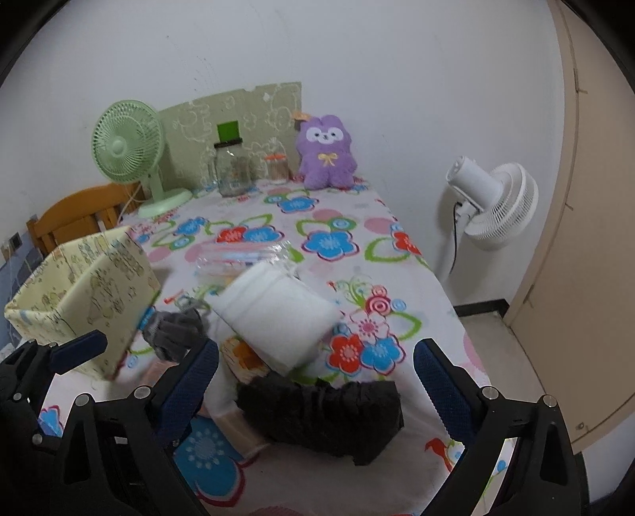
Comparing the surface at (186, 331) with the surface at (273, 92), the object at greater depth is the surface at (273, 92).
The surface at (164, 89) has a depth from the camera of 466 millimetres.
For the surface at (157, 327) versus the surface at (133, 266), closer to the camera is the surface at (157, 327).
